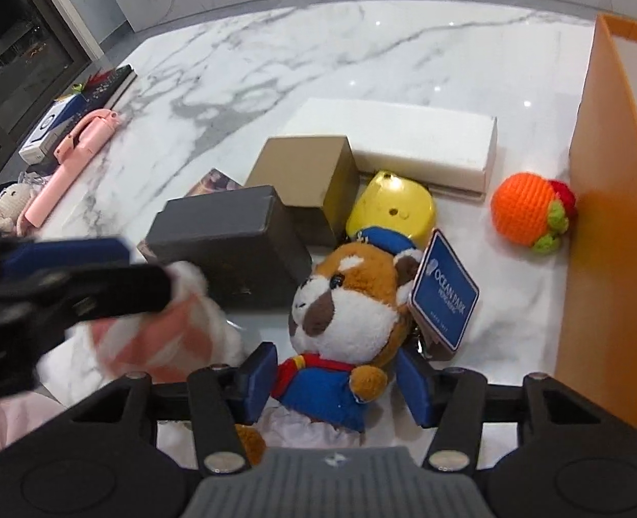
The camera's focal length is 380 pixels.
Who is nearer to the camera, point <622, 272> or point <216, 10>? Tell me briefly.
Checking point <622, 272> against point <216, 10>, the one with less depth is point <622, 272>.
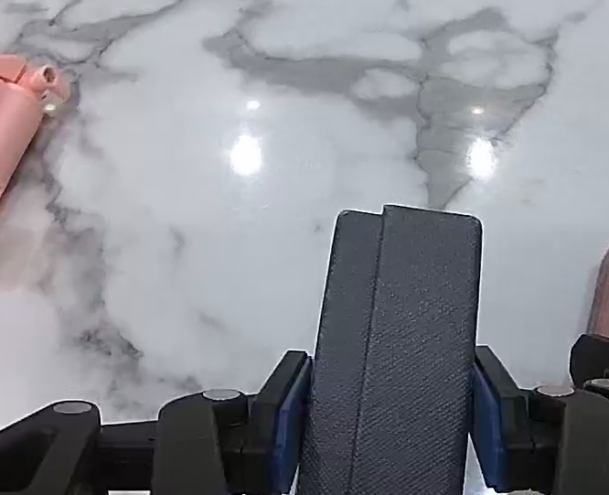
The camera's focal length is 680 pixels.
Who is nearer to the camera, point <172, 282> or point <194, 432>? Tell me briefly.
Checking point <172, 282> against point <194, 432>, the one with less depth is point <194, 432>.
